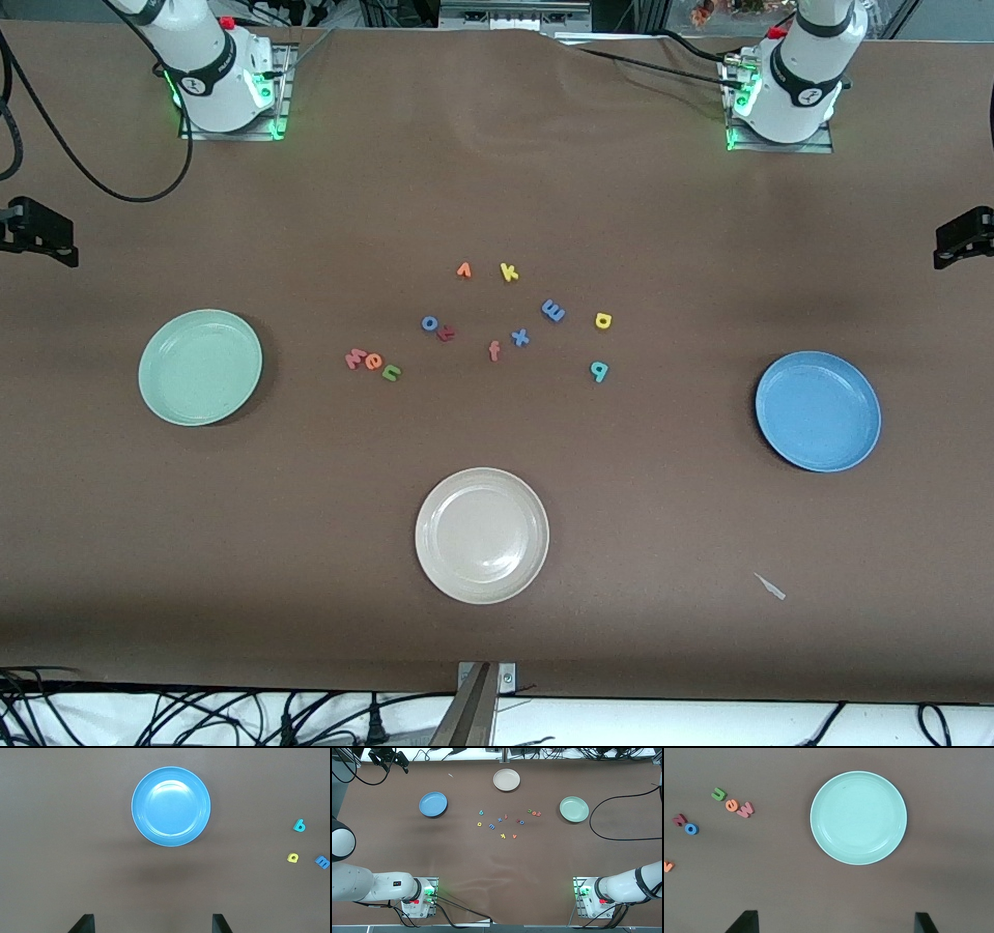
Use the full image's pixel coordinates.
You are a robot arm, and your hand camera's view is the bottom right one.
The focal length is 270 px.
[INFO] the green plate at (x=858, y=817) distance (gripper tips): 40.8 cm
